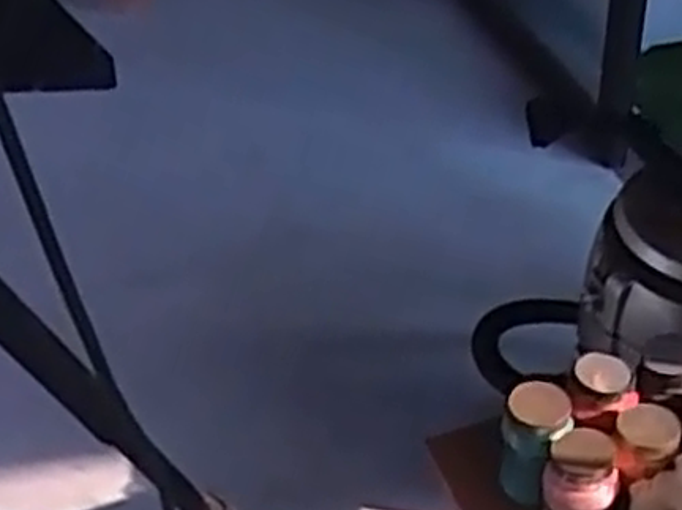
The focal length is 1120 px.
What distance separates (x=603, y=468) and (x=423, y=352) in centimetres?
101.2

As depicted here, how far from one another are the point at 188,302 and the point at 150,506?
1.749 ft

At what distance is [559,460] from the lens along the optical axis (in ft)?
2.97

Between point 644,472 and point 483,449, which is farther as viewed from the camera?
point 483,449

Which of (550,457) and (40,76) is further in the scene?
(550,457)

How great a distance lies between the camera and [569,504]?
35.44 inches

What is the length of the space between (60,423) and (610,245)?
88.3 centimetres

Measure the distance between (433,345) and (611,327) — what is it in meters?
0.58

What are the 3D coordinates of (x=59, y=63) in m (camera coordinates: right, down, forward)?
(-0.179, -0.121, 0.735)

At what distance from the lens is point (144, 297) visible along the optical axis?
206.9 centimetres

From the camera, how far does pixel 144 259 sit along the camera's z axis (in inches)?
86.69

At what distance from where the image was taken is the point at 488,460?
1.00 metres

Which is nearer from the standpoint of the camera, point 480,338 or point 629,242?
point 629,242

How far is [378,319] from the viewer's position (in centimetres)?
218.6

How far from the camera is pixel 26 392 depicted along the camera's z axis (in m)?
1.72

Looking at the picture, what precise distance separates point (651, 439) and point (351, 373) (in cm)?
102.4

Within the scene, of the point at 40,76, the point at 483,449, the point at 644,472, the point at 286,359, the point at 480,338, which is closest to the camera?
the point at 40,76

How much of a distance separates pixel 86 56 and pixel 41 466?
115.0 centimetres

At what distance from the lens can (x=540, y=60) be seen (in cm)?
225.4

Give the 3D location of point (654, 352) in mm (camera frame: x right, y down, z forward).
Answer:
(284, 89, 995)

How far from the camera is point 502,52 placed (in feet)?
7.41

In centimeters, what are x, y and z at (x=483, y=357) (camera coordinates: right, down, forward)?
(21.1, 15.1, 163.8)

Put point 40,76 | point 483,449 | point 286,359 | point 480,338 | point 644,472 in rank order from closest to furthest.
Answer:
point 40,76
point 644,472
point 483,449
point 480,338
point 286,359
